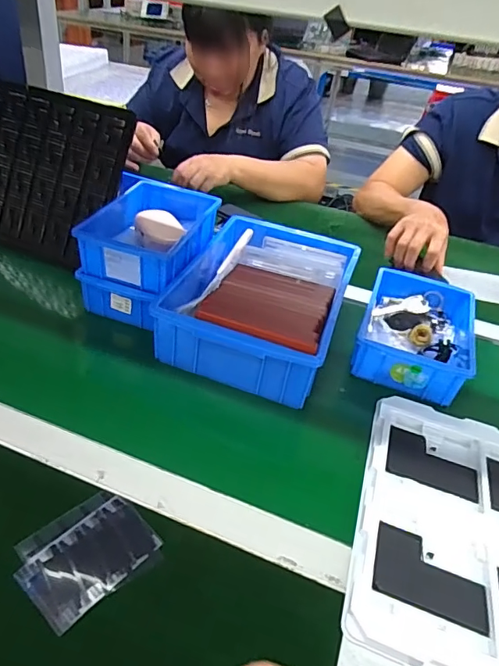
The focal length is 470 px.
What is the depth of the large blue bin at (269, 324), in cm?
64.1
